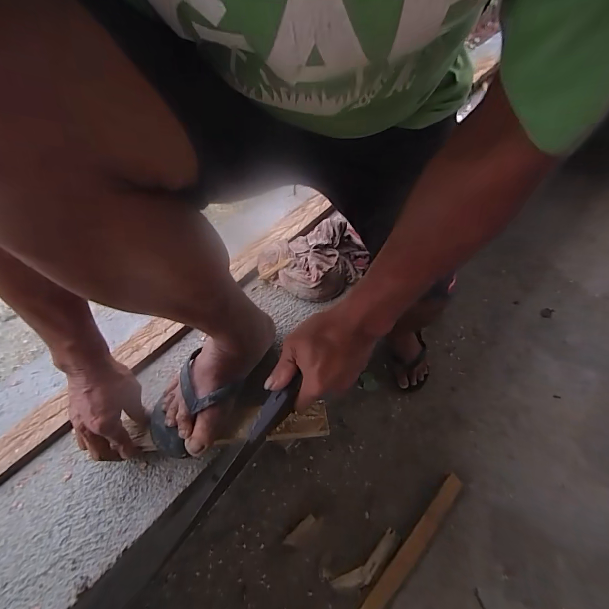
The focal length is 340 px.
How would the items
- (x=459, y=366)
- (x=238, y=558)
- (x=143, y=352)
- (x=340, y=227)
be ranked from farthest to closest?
(x=459, y=366) → (x=238, y=558) → (x=340, y=227) → (x=143, y=352)

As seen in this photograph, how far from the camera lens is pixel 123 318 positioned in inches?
22.70

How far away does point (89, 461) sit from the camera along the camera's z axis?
0.424 m

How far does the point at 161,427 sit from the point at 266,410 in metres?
0.152

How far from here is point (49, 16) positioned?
0.152 metres

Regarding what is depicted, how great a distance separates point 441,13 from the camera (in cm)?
17.1

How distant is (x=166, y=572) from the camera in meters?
0.709

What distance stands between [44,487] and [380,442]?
73.8cm

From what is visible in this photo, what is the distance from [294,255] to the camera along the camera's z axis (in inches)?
24.72

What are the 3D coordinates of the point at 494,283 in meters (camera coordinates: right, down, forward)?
(0.690, -0.071, 1.293)

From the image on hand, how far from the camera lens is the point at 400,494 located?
0.809 m

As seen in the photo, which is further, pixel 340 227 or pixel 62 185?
pixel 340 227

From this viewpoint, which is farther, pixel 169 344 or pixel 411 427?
pixel 411 427

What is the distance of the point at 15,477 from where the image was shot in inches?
15.97

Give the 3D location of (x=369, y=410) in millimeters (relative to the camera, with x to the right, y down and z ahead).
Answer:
(183, 304, 956)

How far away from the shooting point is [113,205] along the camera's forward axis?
0.639ft

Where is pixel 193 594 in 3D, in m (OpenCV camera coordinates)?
(-0.246, 0.644, 0.688)

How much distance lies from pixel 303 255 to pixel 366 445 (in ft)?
1.853

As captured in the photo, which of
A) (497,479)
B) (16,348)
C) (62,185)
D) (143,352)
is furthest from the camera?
(16,348)

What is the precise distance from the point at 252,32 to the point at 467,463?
0.965 meters

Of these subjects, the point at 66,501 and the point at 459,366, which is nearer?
the point at 66,501

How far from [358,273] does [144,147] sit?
0.469 metres

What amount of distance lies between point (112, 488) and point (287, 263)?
0.435 meters
